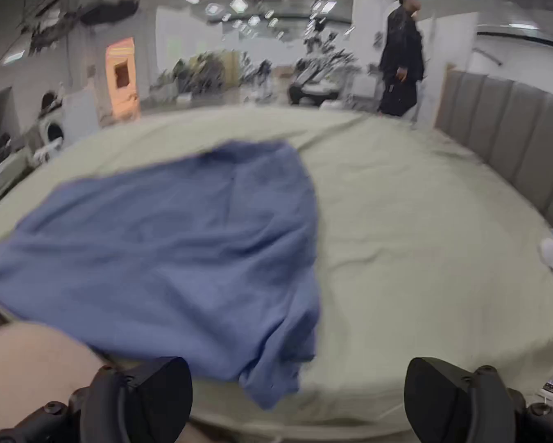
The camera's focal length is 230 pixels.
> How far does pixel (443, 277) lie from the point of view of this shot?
Pixel (443, 277) sits about 0.219 metres away.
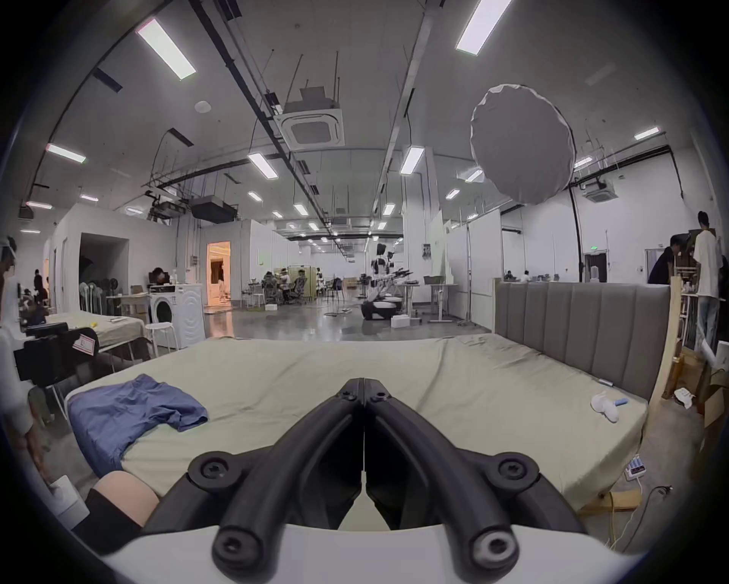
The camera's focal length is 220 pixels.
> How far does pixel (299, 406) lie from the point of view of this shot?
Pixel (299, 406) sits about 0.555 metres away.
